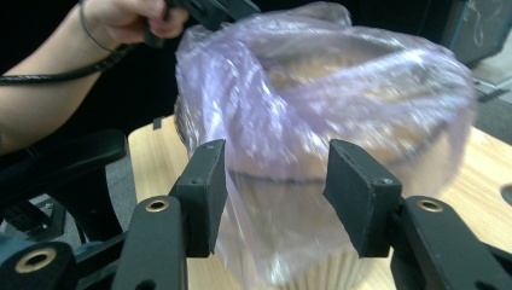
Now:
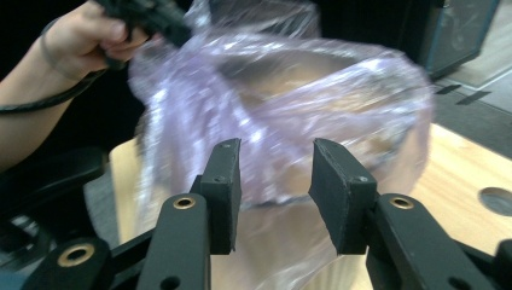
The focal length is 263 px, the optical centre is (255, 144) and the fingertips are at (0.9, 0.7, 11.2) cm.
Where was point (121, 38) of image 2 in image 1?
[161, 15]
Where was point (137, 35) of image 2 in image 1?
[178, 15]
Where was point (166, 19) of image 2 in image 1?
[203, 1]
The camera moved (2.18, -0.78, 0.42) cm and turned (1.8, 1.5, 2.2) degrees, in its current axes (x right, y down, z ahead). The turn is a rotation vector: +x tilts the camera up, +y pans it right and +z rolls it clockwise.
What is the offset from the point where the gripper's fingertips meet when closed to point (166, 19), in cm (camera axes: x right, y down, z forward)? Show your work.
In image 1: (203, 1)
Lens distortion: small
Corrected for the turn = (203, 1) rotated by (-1.8, -1.5, -2.2) degrees = (191, 13)
Disparity in x = 191 - 166 = 25 px
Pixels from centre = 191 - 255 = -64 px
Depth = (focal length * move right - pixels from centre * move ahead) / disparity = (263 * 2.18 - (-64) * 0.42) / 25 = (573.34 - (-26.88)) / 25 = 600.22 / 25 = 24.0 cm
Right of the camera = (x - centre x) * depth / focal length = (166 - 255) * 24.0 / 263 = -8.1 cm
Down from the camera = (y - centre y) * depth / focal length = (19 - 144) * 24.0 / 263 = -11.4 cm
From the fingertips = (right, down, depth) - fingertips = (-8.1, -11.4, 24.0) - (0.9, 0.7, 11.2) = (-9.0, -12.1, 12.8) cm
Between the fingers? no
